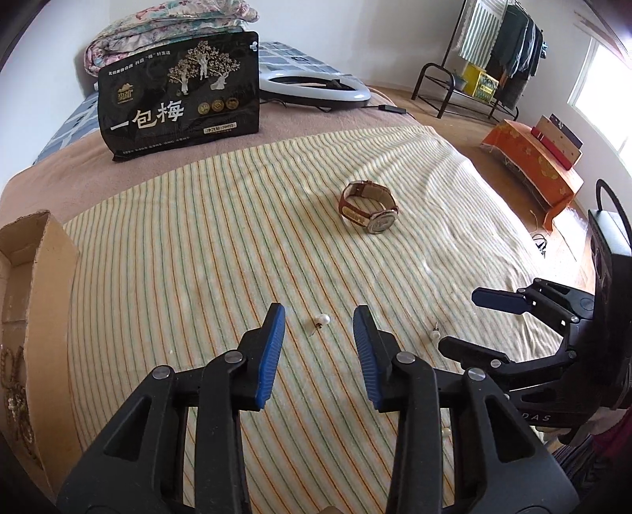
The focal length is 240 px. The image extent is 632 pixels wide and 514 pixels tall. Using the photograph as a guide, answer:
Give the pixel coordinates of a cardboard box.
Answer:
(38, 316)

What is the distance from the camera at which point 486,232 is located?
273 mm

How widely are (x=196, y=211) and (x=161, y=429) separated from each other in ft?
0.69

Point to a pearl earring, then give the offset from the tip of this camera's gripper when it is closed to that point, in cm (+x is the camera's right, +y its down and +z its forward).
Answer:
[323, 320], offset (0.5, 1.7, 4.2)

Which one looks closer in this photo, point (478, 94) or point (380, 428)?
point (380, 428)

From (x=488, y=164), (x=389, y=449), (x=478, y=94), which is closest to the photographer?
(x=389, y=449)

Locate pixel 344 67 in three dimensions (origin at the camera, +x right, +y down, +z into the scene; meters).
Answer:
(0.200, -1.329, 1.406)

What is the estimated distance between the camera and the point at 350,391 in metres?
0.15

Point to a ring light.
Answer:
[316,85]

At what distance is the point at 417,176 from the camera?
12.10 inches

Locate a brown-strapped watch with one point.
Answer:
[369, 208]

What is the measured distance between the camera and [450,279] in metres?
0.22

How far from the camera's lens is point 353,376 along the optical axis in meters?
0.16

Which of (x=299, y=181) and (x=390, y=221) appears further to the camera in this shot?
(x=299, y=181)

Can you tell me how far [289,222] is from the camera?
0.22m

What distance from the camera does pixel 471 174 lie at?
0.35m

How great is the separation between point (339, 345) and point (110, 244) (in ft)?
0.77

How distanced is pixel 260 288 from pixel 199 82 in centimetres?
27.6

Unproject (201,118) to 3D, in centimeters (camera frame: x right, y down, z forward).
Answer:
(-15.4, -17.4, 26.4)

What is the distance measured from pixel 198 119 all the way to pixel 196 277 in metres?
0.22

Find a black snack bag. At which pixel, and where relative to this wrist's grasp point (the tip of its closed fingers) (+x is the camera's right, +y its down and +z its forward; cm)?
(182, 94), offset (-17.7, -23.9, 10.6)

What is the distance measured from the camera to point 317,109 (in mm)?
391
